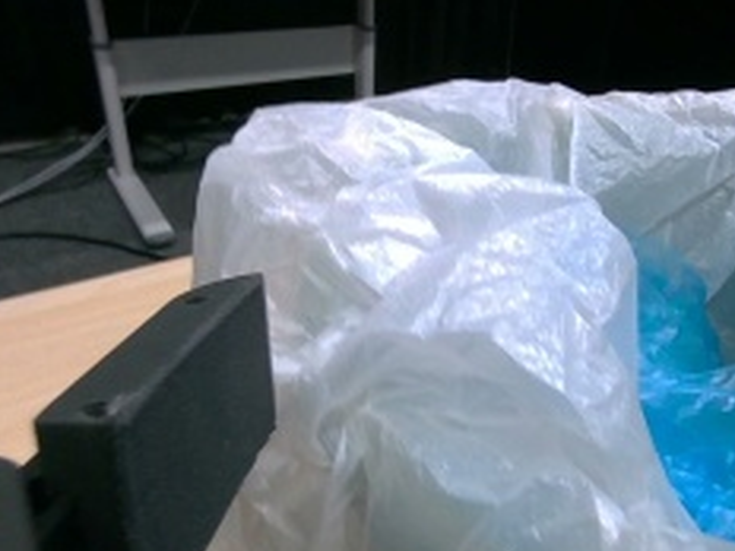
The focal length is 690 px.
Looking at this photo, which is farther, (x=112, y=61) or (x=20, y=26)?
(x=20, y=26)

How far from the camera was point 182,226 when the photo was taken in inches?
73.19

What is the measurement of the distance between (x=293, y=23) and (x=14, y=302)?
5.966 feet

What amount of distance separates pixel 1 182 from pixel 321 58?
94.4cm

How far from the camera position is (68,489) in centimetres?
6.9

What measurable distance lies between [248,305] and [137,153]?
2.247 m

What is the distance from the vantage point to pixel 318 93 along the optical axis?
2.503 m

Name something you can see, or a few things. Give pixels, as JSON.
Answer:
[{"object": "white liner", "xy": [479, 359]}]

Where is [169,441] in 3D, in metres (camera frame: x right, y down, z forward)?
(-0.020, 0.017, 0.075)

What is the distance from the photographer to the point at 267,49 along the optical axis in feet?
6.661

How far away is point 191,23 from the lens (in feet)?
6.627

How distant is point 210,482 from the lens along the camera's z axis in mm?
84

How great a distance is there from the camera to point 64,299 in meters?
0.480

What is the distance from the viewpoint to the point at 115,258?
1770 millimetres

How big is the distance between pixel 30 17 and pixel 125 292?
1855 millimetres

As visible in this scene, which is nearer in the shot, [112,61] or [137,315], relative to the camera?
[137,315]

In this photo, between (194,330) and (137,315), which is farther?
(137,315)

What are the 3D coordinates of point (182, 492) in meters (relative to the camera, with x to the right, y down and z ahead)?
(-0.019, 0.023, 0.077)
